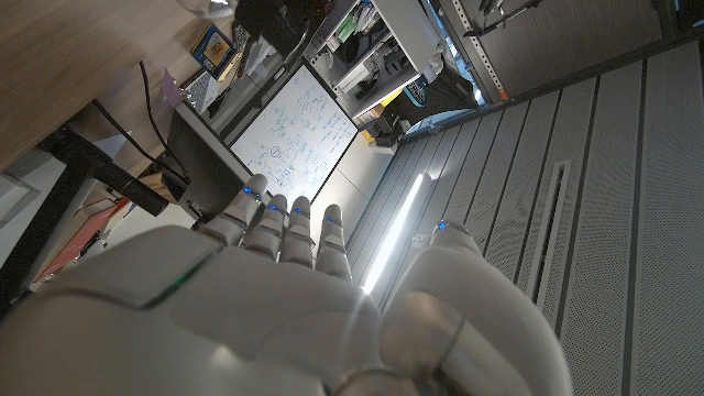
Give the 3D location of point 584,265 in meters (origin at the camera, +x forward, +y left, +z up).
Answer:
(1.016, -0.989, -0.237)

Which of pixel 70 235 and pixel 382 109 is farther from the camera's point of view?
pixel 382 109

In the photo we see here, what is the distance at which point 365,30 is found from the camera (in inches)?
75.62

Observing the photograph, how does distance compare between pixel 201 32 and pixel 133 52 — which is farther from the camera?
pixel 201 32

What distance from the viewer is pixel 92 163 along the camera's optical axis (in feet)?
1.312

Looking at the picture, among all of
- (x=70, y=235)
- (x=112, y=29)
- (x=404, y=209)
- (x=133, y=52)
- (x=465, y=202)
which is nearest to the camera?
(x=112, y=29)

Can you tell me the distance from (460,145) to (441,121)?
1.445 feet

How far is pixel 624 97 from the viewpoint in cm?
132.4

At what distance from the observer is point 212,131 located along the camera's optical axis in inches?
18.09

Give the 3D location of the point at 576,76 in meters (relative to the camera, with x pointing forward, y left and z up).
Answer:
(1.581, -1.490, 0.764)

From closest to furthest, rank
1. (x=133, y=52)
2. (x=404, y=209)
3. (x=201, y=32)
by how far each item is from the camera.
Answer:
(x=133, y=52), (x=201, y=32), (x=404, y=209)

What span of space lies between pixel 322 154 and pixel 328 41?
0.869 metres

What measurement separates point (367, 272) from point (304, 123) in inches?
50.46

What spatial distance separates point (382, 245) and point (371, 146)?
106.9 cm

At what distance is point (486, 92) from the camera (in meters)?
2.020

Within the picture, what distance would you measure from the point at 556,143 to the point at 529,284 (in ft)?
2.800

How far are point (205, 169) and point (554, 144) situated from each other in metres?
1.809

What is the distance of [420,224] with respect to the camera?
76.15 inches

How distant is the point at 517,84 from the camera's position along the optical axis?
6.032ft

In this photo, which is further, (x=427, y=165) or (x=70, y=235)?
(x=427, y=165)

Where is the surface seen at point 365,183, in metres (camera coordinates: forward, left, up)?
(2.671, -0.204, 0.211)

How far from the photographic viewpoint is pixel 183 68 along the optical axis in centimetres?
63.1

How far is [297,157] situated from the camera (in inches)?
80.31
